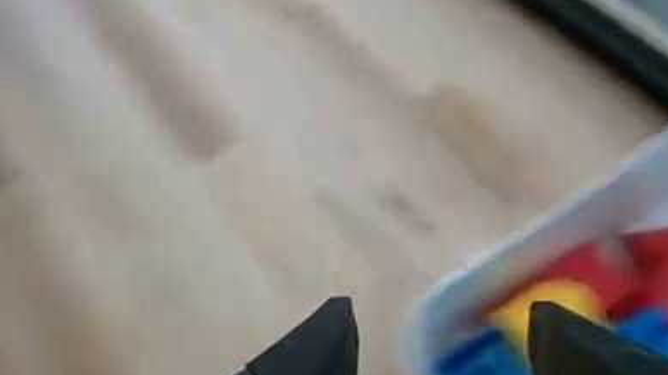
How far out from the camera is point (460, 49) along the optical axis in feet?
1.153

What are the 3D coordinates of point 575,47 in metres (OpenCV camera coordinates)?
(0.146, -0.084, 0.330)

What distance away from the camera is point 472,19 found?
360 mm

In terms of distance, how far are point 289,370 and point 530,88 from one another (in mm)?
293

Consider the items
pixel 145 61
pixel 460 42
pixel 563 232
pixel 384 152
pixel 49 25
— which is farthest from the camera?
pixel 49 25

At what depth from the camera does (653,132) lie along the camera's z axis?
0.295 meters

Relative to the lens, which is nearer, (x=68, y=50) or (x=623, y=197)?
(x=623, y=197)

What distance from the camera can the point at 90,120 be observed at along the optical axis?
0.394 metres

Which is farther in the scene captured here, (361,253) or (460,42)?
(460,42)

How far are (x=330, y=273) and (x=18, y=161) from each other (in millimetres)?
233

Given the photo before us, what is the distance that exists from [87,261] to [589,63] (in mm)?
320

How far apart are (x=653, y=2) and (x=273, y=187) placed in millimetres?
266

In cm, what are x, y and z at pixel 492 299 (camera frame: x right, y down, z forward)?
(6.7, 4.7, 22.8)

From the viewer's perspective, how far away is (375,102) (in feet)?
1.140

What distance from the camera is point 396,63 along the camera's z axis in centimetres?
35.8

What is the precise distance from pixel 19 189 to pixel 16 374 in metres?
0.121

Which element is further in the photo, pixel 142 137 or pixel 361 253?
pixel 142 137

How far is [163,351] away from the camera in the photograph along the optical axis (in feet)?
0.999

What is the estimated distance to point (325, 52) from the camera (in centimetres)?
37.5

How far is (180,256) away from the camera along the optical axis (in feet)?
1.081

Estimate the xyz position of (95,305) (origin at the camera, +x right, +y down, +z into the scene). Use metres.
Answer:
(-0.134, 0.067, 0.328)

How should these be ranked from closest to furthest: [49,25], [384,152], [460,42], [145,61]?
[384,152] → [460,42] → [145,61] → [49,25]

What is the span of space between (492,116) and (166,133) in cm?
20.6
